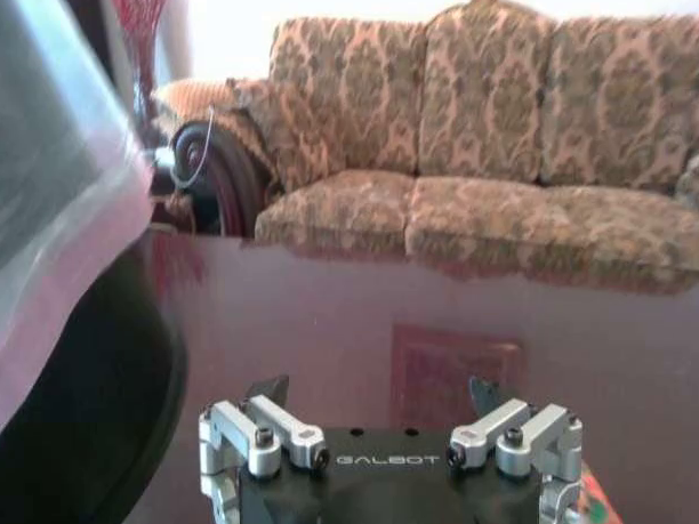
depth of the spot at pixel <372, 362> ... 56.2 cm
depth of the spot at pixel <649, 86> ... 149.7 cm
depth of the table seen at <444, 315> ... 67.4 cm
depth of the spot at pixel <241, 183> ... 136.9 cm
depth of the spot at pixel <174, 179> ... 146.3 cm
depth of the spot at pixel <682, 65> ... 146.6 cm
